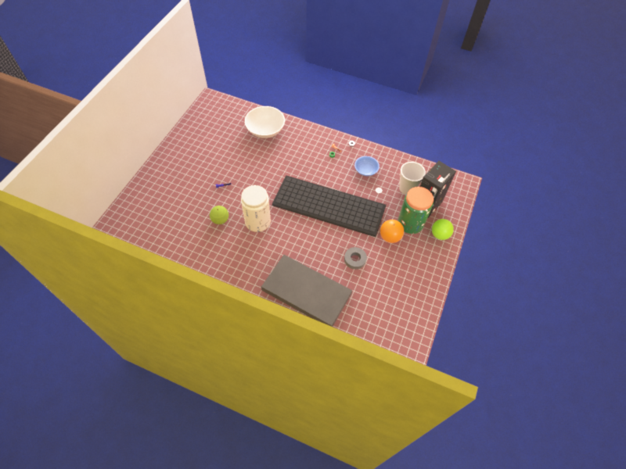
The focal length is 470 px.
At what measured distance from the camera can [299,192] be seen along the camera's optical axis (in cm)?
156.7

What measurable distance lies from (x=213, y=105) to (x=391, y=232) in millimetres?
868

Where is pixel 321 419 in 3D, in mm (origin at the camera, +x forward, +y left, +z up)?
(1344, -24, -532)

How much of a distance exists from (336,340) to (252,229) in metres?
0.784

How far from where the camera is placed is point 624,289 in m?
2.293

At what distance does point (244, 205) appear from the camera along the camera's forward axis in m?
1.396

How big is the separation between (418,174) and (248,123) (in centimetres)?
63.9

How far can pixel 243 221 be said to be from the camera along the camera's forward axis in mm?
1521

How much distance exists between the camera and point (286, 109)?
2.880m

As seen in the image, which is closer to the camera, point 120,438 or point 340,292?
point 340,292

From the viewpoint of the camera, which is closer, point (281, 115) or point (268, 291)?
point (268, 291)

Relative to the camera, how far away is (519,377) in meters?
2.054

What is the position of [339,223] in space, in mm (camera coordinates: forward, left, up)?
(1510, -85, 34)

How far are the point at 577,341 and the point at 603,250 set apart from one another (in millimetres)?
563

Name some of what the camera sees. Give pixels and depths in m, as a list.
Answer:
- jar (415,209): 1.401 m
- box (438,183): 1.413 m
- cup (411,173): 1.589 m
- bowl (264,121): 1.749 m

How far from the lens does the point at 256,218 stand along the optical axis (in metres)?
1.429

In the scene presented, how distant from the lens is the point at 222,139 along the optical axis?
5.592ft

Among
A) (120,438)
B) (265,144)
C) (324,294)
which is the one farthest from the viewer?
(120,438)
